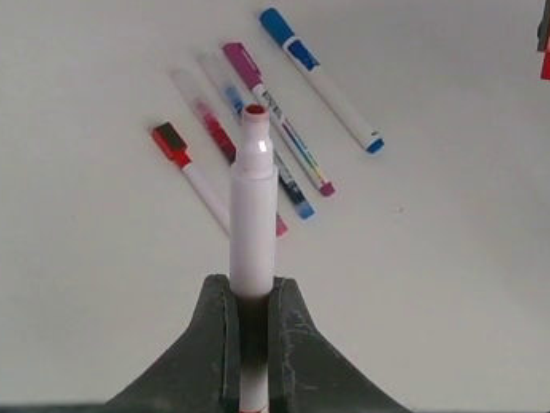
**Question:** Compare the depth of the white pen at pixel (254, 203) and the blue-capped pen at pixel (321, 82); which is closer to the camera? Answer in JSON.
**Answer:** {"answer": "white pen"}

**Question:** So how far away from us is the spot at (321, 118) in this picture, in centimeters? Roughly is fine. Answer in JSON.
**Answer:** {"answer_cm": 48}

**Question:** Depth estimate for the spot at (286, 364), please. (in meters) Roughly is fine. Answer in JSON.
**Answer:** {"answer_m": 0.09}

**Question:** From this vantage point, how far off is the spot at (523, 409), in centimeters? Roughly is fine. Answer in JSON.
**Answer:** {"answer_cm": 44}

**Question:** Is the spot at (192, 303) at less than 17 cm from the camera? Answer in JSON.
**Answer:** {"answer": false}

